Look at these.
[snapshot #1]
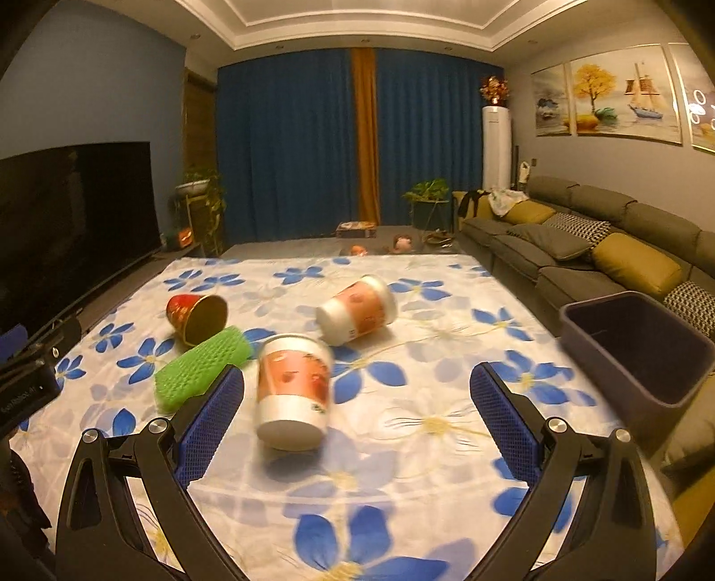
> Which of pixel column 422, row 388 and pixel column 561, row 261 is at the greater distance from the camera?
Pixel column 561, row 261
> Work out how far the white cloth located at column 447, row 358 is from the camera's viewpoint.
29.2cm
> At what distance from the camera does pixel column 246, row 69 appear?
236.2cm
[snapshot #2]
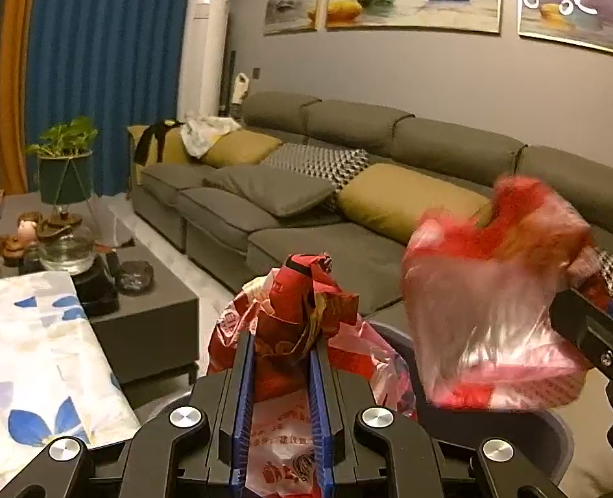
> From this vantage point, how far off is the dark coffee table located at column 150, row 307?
85.5cm
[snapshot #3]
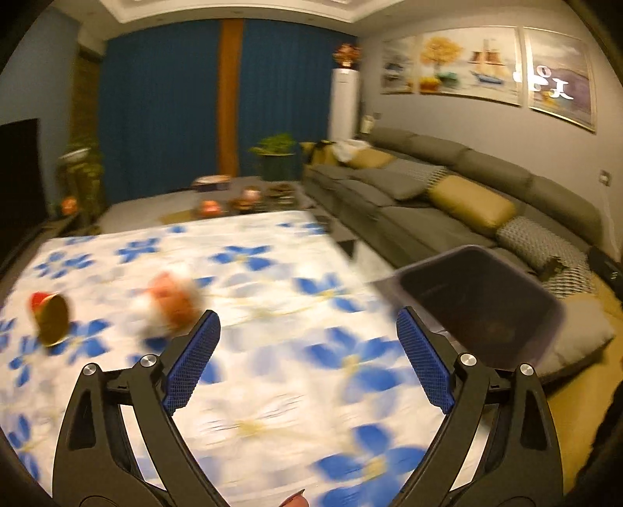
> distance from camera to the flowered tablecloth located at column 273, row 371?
20.9cm
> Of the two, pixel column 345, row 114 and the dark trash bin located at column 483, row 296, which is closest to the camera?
The dark trash bin located at column 483, row 296
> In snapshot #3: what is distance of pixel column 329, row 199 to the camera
214.3cm
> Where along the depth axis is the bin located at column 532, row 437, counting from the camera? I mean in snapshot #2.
23.0cm
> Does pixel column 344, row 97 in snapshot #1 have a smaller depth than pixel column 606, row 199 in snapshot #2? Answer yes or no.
No
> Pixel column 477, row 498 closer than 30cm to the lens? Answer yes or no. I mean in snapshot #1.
Yes
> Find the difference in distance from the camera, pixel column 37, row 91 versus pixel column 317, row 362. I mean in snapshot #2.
219.0cm
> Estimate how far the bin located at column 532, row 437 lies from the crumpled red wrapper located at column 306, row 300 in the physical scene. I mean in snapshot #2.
23.8cm
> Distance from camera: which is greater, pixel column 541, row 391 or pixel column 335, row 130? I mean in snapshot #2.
Pixel column 335, row 130
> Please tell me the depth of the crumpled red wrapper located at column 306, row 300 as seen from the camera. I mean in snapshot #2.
11.1cm
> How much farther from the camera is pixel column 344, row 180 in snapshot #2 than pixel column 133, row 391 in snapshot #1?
154.2cm
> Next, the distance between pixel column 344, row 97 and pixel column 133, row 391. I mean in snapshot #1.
335.2cm
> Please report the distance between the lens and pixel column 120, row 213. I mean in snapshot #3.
215.1cm
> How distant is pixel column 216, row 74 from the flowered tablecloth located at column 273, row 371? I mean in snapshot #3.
325.5cm
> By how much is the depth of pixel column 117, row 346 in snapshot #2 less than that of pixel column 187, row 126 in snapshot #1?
125.2cm
